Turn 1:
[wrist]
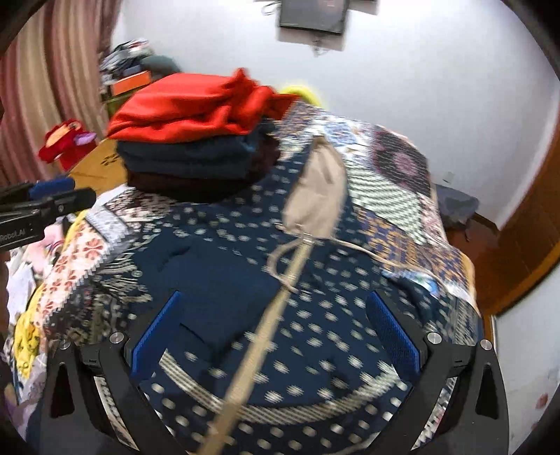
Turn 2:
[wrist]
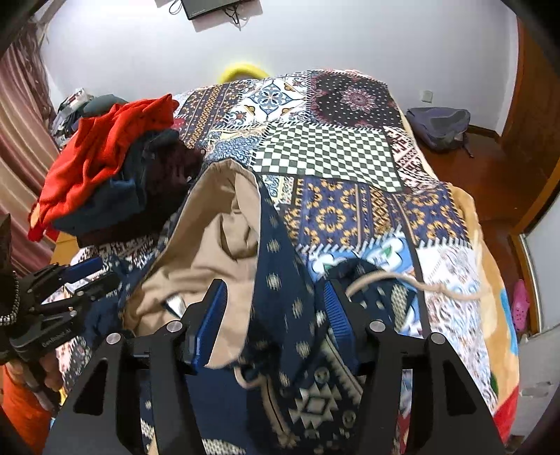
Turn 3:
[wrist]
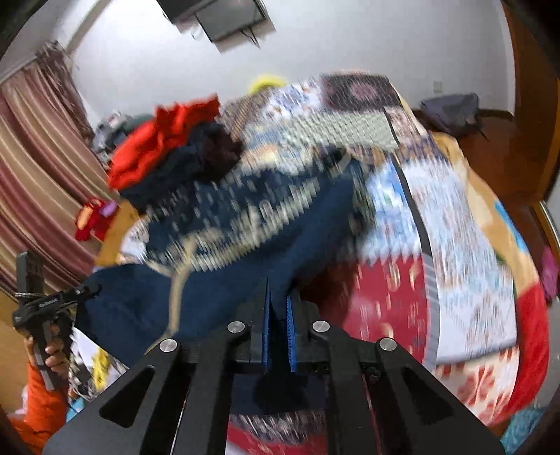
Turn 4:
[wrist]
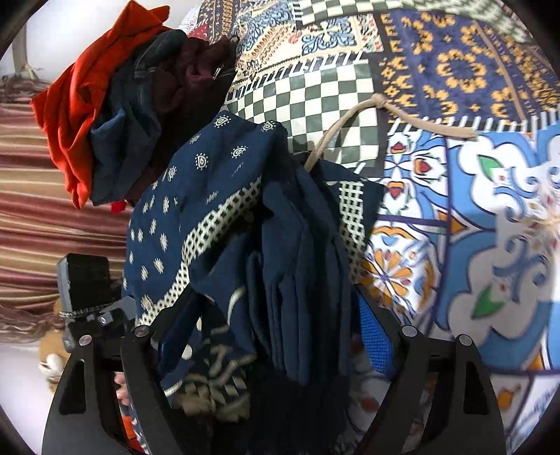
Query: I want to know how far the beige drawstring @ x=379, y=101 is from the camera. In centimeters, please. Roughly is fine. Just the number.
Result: 10
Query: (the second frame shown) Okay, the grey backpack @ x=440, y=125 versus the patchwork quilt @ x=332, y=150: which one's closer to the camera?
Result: patchwork quilt
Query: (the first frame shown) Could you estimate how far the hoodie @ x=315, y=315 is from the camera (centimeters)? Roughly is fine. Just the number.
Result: 24
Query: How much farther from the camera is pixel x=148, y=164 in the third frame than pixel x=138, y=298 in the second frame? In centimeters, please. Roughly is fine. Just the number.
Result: 12
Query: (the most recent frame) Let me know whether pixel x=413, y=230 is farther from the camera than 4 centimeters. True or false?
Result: true
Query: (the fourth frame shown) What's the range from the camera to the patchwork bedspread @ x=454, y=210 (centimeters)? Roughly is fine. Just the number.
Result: 7
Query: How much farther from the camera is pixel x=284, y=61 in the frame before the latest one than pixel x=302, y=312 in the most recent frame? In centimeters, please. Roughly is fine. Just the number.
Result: 102
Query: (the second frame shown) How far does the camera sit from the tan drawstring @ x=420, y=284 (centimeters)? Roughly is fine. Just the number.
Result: 17
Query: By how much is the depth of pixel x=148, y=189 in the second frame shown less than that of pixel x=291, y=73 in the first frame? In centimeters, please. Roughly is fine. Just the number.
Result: 87
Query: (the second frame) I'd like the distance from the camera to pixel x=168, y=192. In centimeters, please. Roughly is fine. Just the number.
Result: 31
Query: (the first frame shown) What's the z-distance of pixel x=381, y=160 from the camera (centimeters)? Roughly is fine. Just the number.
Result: 58
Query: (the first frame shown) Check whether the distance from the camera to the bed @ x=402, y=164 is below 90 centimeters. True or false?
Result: true
